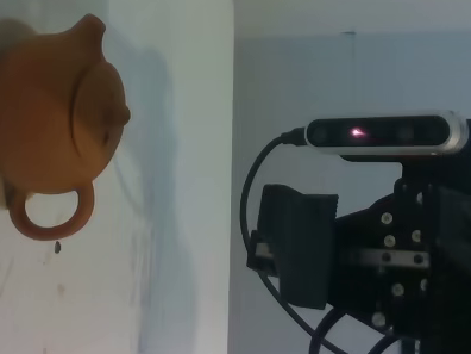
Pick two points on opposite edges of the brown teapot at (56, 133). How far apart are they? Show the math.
True size ≈ 10.4 cm
Edge pixels: (29, 39), (84, 226)
Size in the image = √((84 − 29)² + (226 − 39)²) = 195 px
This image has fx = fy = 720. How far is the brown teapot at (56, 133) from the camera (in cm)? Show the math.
Depth = focal length × true size / size in the image = 720 × 10.4 / 195 = 38.4 cm
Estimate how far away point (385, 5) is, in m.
0.838
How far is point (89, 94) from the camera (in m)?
0.359
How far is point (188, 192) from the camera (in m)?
0.679
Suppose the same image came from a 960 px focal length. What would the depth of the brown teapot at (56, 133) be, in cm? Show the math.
Depth = focal length × true size / size in the image = 960 × 10.4 / 195 = 51.2 cm
